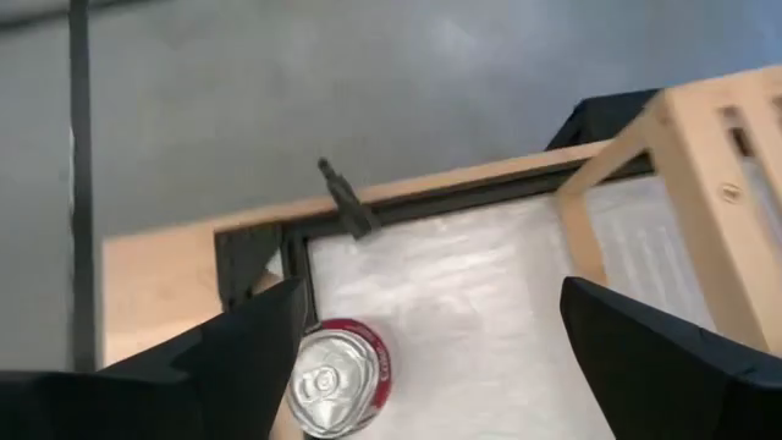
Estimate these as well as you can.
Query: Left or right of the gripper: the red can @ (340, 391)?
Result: left
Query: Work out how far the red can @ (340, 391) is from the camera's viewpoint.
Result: 24.2 cm
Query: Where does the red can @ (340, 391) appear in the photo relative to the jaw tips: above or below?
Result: below
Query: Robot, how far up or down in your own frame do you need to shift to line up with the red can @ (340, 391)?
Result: 12.4 cm down
